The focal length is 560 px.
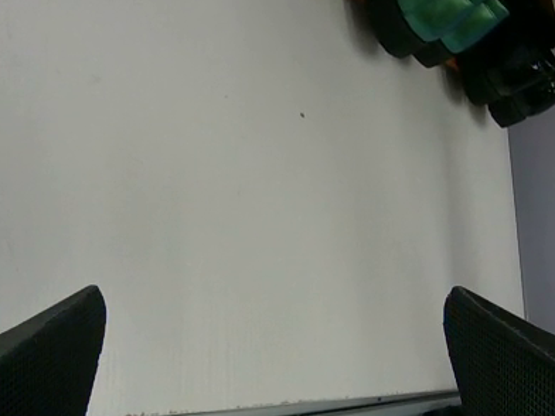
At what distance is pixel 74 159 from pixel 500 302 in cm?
64.1

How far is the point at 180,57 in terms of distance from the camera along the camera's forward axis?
429 millimetres

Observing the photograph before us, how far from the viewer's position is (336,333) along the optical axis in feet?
1.66

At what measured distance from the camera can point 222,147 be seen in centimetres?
44.4

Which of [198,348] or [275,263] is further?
[275,263]

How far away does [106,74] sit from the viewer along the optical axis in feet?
1.25

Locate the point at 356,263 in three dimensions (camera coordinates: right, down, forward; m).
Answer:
(0.077, 0.055, 0.545)

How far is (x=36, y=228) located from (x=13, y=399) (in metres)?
0.25

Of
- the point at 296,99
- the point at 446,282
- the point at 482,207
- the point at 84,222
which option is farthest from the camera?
the point at 482,207

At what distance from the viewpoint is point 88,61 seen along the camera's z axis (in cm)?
37.1

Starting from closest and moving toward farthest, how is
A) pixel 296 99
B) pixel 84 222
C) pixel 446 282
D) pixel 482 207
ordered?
pixel 84 222 < pixel 296 99 < pixel 446 282 < pixel 482 207

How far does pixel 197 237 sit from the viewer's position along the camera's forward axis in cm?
41.0

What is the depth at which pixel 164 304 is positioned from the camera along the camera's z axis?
379 millimetres

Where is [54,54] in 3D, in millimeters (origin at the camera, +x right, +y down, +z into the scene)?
(-140, -96, 355)

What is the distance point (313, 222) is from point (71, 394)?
395 mm

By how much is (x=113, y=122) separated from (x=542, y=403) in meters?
0.34

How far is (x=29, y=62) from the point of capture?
1.123 ft

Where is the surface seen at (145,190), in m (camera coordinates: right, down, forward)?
(-0.091, -0.012, 0.385)

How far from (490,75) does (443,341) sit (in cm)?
34.9

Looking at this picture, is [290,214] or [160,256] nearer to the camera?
[160,256]

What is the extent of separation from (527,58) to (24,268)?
0.64 m

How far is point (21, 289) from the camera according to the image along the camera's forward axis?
31.3 cm
